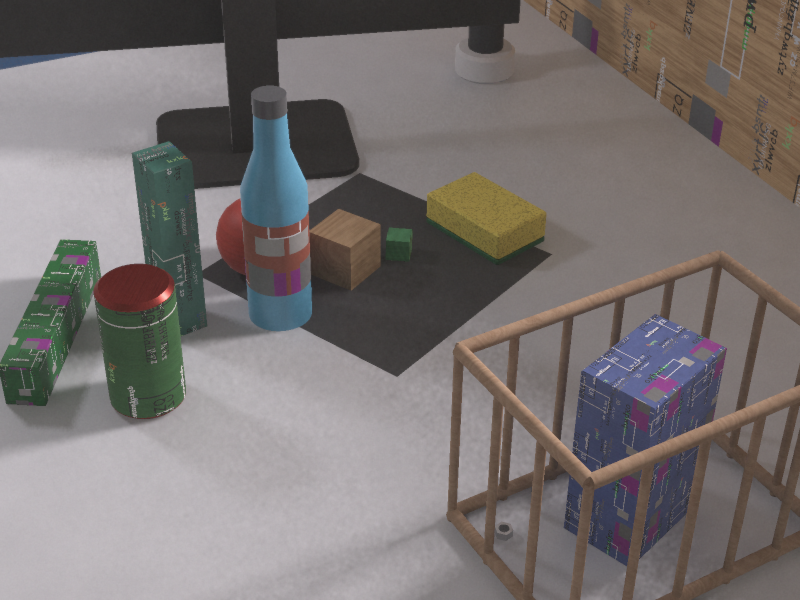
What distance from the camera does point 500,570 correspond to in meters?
1.010

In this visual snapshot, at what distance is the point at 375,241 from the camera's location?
4.345ft

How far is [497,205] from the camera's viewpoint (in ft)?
4.518

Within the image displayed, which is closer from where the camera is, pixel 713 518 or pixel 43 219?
pixel 713 518

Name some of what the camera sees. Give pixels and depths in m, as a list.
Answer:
- monitor (245, 58): 1.445 m
- box (50, 324): 1.198 m

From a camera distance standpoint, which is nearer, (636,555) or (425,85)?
(636,555)

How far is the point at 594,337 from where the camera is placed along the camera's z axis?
126.0 cm

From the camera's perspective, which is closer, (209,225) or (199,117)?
(209,225)

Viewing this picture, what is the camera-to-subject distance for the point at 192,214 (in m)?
1.192

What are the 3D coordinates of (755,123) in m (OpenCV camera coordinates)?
(0.388, -0.193, 1.480)

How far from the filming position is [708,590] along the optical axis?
1003mm

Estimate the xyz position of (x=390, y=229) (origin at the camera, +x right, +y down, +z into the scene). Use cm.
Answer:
(-1.0, -7.1, 136.2)

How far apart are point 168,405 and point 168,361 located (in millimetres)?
45

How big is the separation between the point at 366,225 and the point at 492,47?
43.8 centimetres

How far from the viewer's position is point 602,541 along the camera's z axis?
1.035 metres

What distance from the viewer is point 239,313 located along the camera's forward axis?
4.218 ft

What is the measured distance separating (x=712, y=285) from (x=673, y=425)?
15.7 centimetres

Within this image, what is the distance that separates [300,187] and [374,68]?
550mm
